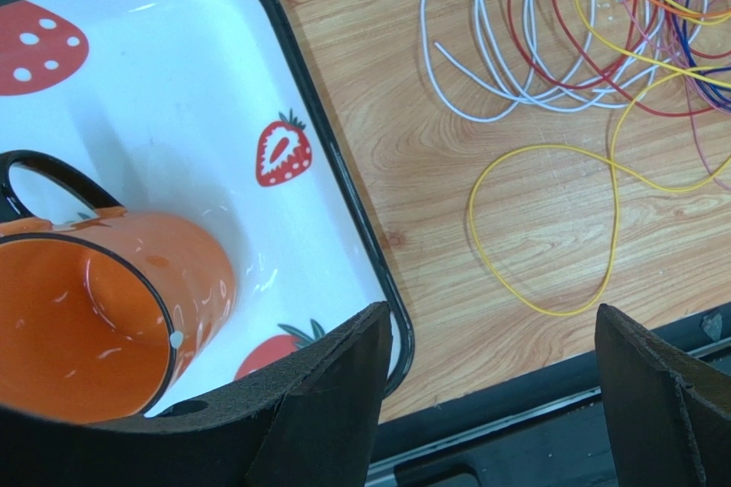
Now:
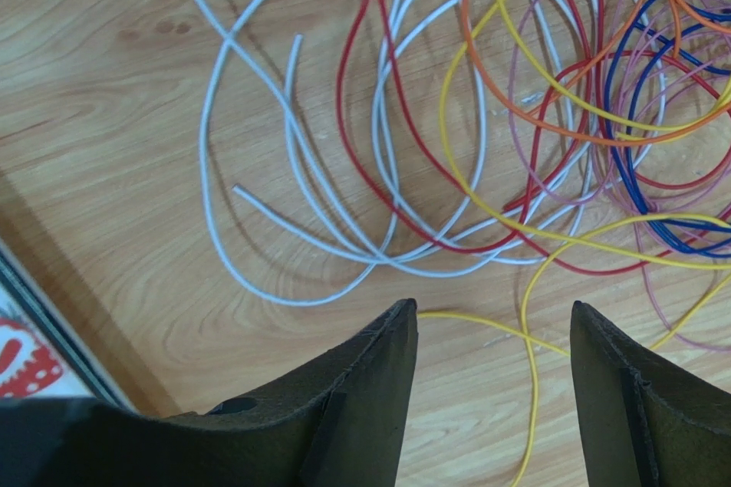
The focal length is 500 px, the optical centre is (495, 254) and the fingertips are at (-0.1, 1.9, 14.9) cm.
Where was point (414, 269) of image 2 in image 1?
[544, 104]
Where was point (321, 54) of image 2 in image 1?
out of view
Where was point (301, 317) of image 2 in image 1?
[464, 141]
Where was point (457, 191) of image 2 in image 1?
[574, 55]
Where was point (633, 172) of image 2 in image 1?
[688, 46]
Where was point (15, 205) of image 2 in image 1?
[305, 45]
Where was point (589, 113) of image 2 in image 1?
[659, 8]
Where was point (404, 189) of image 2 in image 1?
[539, 52]
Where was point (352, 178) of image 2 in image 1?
[508, 42]
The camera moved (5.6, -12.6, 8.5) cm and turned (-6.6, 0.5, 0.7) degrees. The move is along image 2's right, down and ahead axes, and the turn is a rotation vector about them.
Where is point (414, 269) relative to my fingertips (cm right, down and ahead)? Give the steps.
In image 1: (544, 104)
Lens distortion: small
With the camera's turn undone = (544, 104) rotated by (6.6, -0.5, -0.7) degrees = (539, 38)
Disparity in y = 38 - 269 = -231 px
Pixels from centre = 38 - 254 = -216 px
Depth = (focal length * move down - pixels from centre * move ahead) / disparity = (500 * (-12.6) - (-216) * 8.5) / (-231) = (-6300 - (-1836)) / (-231) = -4464 / (-231) = 19.3 cm
Right of the camera = (x - centre x) * depth / focal length = (414 - 495) * 19.3 / 500 = -3.1 cm
Down from the camera = (y - centre y) * depth / focal length = (269 - 254) * 19.3 / 500 = 0.6 cm
Offset = (right, down, depth) - fingertips = (-3.1, 0.6, 19.3) - (-0.1, 1.9, 14.9) = (-3.0, -1.3, 4.4) cm
Would the fingertips close on that exact spot? no
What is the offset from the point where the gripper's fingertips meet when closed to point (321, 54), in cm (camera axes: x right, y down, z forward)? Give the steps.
In image 1: out of view, so can't triangulate
Estimated depth ≈ 17.1 cm
Right of the camera = (x - centre x) * depth / focal length = (321 - 495) * 17.1 / 500 = -6.0 cm
Down from the camera = (y - centre y) * depth / focal length = (54 - 254) * 17.1 / 500 = -6.8 cm
Offset = (right, down, depth) - fingertips = (-6.0, -6.8, 17.1) - (-0.1, 1.9, 14.9) = (-5.9, -8.7, 2.2) cm
Would the fingertips close on that exact spot? no
